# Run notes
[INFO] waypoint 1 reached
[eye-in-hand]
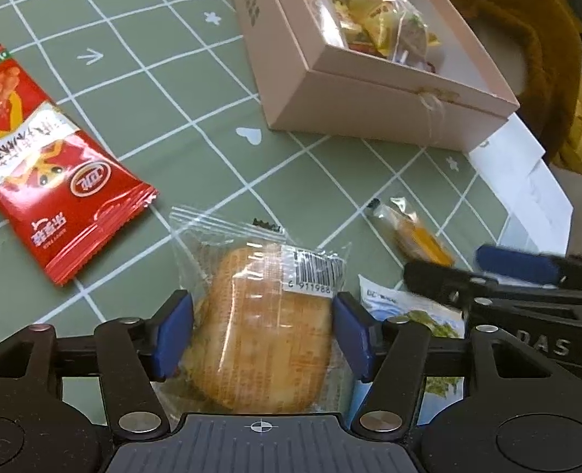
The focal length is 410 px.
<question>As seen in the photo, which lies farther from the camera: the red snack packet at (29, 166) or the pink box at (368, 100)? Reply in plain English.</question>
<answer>It's the pink box.</answer>
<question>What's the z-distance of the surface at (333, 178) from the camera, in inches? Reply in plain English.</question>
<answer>Maybe 9.6 inches.</answer>
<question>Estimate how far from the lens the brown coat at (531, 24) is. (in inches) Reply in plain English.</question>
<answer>Depth: 23.0 inches.</answer>
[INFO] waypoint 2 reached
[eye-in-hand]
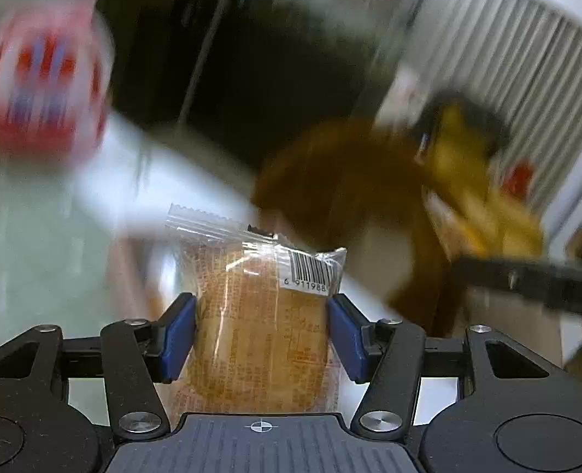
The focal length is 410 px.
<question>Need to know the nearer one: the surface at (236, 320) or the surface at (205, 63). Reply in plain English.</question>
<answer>The closer one is the surface at (236, 320).</answer>
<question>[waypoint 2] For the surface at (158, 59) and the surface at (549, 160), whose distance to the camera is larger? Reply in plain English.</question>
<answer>That's the surface at (549, 160).</answer>
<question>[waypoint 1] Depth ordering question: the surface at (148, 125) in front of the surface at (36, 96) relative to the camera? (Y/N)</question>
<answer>N</answer>
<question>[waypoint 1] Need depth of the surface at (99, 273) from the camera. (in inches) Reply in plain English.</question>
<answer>I'd say 6.4 inches.</answer>
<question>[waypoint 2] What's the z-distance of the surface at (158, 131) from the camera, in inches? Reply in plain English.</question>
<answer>The depth is 97.5 inches.</answer>
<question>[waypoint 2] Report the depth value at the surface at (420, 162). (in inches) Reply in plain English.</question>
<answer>The surface at (420, 162) sits about 32.6 inches away.</answer>
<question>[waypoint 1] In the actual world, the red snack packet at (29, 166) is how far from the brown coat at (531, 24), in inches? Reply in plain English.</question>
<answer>31.4 inches or so.</answer>
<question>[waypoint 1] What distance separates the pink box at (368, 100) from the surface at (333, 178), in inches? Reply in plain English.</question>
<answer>The distance is about 2.1 inches.</answer>
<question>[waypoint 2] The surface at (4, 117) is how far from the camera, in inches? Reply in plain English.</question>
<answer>Roughly 16.6 inches from the viewpoint.</answer>
